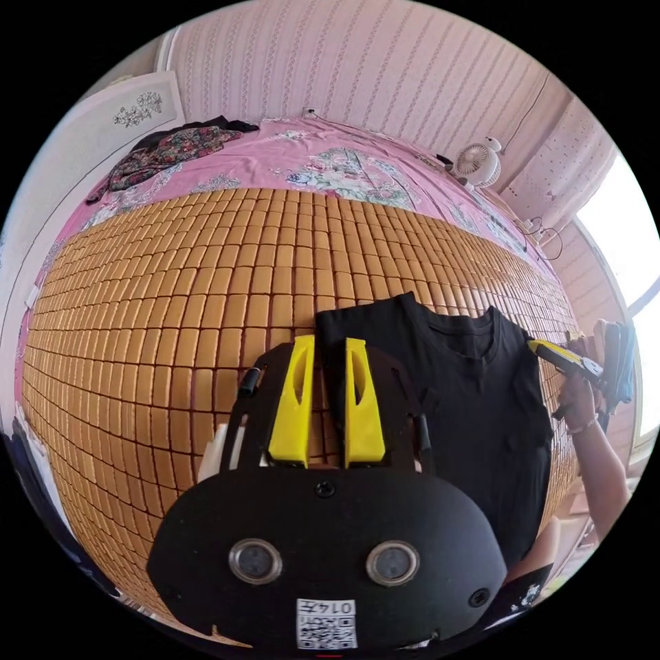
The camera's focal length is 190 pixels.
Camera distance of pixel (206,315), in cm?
Its depth is about 17.3 cm.
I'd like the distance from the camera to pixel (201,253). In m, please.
About 0.200 m.
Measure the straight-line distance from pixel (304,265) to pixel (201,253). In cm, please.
Approximately 13.6 cm.
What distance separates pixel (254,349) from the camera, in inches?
Its depth is about 6.7 in.
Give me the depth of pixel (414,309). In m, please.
I'd say 0.221 m.
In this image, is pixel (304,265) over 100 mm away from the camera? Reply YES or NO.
YES
